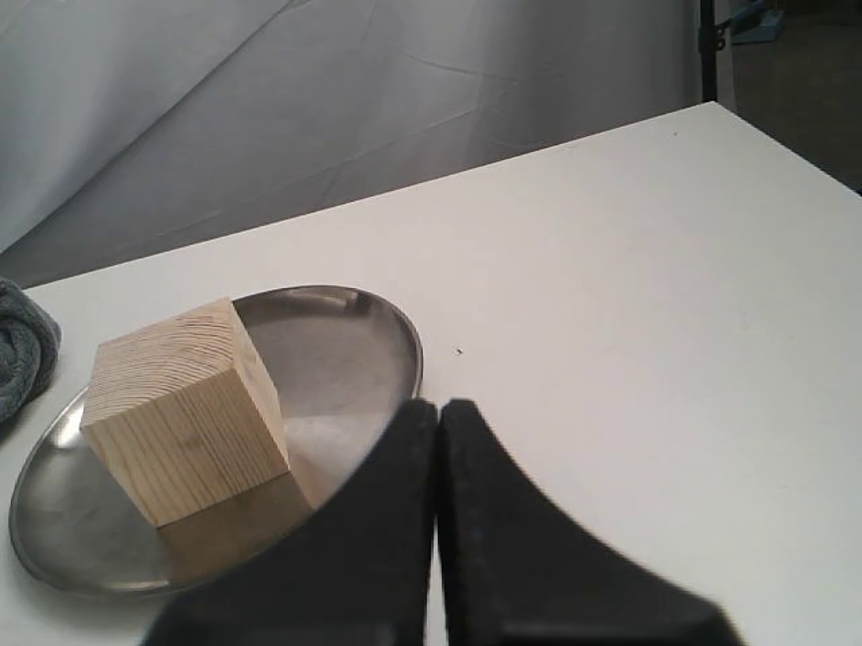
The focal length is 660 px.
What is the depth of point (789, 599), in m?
0.26
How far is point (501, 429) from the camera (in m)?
0.37
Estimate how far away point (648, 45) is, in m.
1.05
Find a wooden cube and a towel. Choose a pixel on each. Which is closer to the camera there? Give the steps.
Wooden cube: pixel (181, 423), depth ≈ 34.8 cm
Towel: pixel (28, 330), depth ≈ 51.7 cm
Compare the depths: 34.8 < 51.7
Closer to the camera: wooden cube
